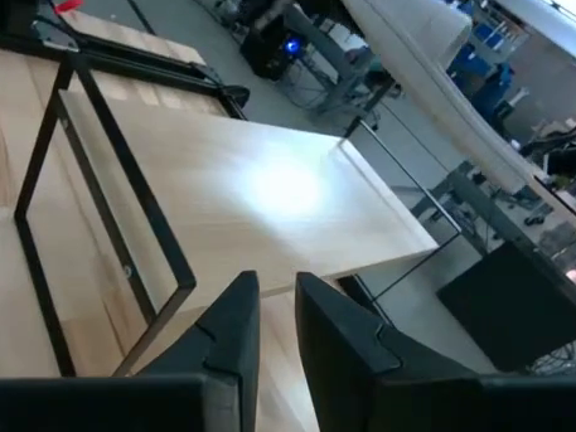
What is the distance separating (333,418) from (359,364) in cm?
2.0

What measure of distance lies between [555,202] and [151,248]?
2.890 meters

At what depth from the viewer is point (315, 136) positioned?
531 mm

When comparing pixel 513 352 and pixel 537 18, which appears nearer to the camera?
pixel 513 352

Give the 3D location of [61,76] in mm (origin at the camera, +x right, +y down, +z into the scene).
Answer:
(-169, -104, 289)

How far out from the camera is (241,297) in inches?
3.41

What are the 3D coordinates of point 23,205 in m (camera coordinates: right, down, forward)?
(-0.246, -0.009, 0.359)

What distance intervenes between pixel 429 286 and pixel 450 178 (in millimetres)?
884

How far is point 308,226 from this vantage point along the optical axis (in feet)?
1.210

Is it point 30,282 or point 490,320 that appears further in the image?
point 490,320

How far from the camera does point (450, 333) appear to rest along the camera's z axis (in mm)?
2540

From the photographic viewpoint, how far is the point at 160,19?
333.3cm

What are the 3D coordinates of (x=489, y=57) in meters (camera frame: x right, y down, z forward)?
(2.220, -1.761, 4.766)

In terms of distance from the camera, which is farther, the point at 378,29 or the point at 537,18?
the point at 537,18

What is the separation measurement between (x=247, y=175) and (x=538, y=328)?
2.571m

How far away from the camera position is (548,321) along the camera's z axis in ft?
7.794

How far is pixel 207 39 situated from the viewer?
3.651 meters

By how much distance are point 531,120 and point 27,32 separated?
501.1 centimetres

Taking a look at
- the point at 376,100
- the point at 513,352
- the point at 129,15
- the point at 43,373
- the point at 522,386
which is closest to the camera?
the point at 522,386

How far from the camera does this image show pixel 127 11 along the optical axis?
9.831 ft

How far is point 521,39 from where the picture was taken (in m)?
4.553

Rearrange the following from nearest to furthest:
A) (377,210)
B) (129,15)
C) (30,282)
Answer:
(30,282) → (377,210) → (129,15)

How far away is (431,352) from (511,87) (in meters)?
5.390
